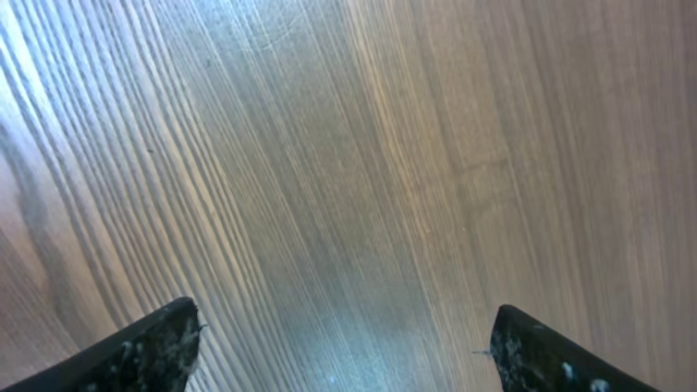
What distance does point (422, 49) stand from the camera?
0.268 metres

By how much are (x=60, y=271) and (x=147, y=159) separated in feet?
0.336

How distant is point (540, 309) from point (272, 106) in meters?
0.309

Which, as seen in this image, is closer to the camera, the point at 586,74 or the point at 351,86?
the point at 351,86

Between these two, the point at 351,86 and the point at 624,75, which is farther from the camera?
the point at 624,75

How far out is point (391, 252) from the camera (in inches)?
11.65

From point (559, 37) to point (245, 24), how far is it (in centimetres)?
24.9

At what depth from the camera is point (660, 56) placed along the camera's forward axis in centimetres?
31.1

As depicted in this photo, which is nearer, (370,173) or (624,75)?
(370,173)

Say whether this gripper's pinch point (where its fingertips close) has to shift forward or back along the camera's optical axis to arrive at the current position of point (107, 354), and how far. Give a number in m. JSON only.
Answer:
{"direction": "back", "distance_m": 0.032}

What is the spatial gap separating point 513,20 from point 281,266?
0.879 ft

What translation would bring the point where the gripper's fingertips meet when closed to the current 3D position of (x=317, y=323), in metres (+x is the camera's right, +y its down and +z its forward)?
(-0.026, 0.073, 0.200)

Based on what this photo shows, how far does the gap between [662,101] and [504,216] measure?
7.19 inches

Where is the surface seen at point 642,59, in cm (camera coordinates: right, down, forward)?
(25.7, -12.1, 30.7)

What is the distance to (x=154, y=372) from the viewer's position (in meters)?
0.079

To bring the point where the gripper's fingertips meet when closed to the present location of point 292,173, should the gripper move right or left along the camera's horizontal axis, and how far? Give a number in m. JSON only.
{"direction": "left", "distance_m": 0.042}

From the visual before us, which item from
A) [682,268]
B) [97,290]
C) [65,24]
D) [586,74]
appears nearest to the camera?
[65,24]

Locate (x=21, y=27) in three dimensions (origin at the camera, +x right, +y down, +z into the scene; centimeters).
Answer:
(-20.3, -10.5, 21.7)

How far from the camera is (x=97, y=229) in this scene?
9.76 inches

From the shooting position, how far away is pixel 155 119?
0.241 metres

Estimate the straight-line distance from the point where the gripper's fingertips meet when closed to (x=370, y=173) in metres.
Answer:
0.192

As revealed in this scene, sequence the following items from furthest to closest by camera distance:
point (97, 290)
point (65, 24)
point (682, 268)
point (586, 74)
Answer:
point (682, 268)
point (586, 74)
point (97, 290)
point (65, 24)

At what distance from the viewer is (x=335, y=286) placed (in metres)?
0.292

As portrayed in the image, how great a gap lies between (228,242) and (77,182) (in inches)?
4.25

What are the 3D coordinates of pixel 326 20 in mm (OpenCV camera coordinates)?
(-17, -126, 251)

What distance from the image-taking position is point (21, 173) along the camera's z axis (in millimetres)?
232

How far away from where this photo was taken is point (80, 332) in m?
0.259
